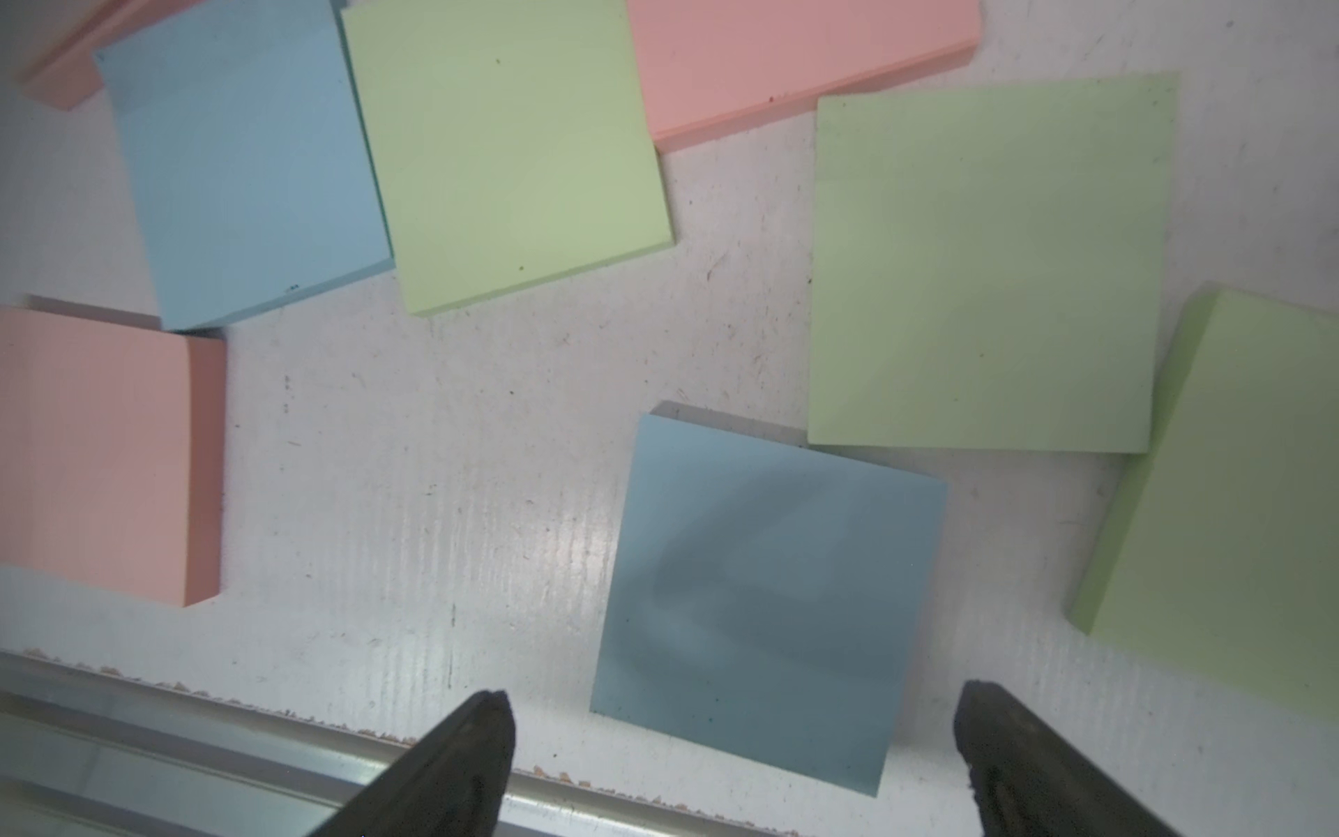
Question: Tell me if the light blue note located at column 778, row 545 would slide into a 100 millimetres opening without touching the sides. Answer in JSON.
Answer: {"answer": true}

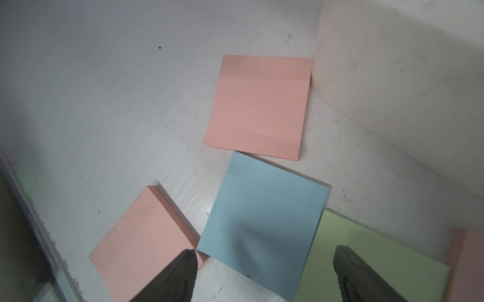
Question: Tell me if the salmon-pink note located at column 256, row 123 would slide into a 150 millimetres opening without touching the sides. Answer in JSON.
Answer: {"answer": true}

